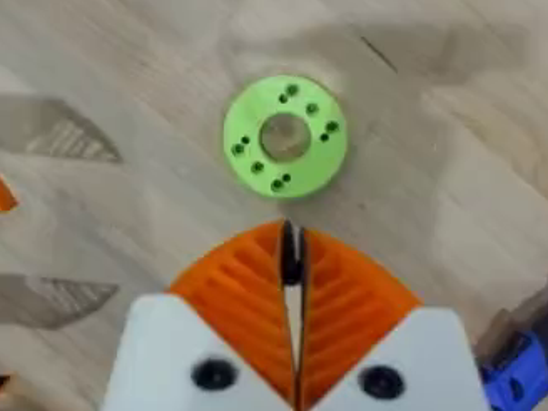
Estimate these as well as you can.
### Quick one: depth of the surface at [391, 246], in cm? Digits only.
48.2

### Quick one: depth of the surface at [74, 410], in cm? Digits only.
53.0

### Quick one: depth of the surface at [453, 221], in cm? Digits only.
47.6

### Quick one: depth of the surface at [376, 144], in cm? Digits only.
46.2

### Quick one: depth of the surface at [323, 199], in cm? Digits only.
47.4

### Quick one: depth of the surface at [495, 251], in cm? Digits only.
48.2

